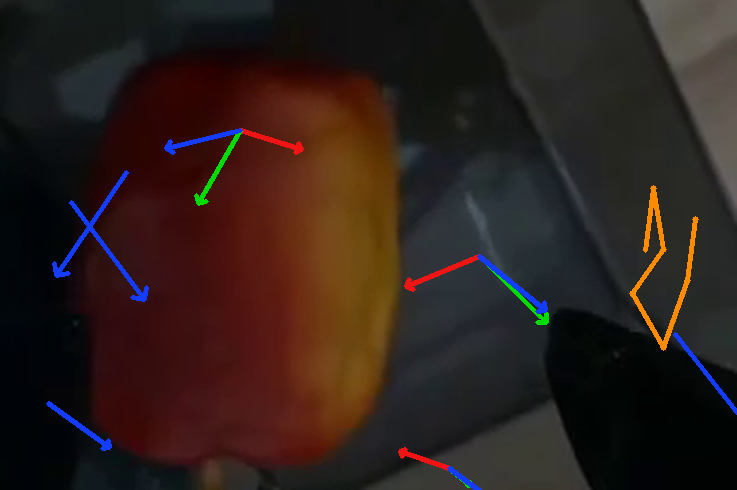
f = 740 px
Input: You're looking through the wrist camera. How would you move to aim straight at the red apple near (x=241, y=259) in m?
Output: 0.015 m left; 0.001 m up.
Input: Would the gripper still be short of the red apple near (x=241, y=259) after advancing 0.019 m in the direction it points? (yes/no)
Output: Yes.
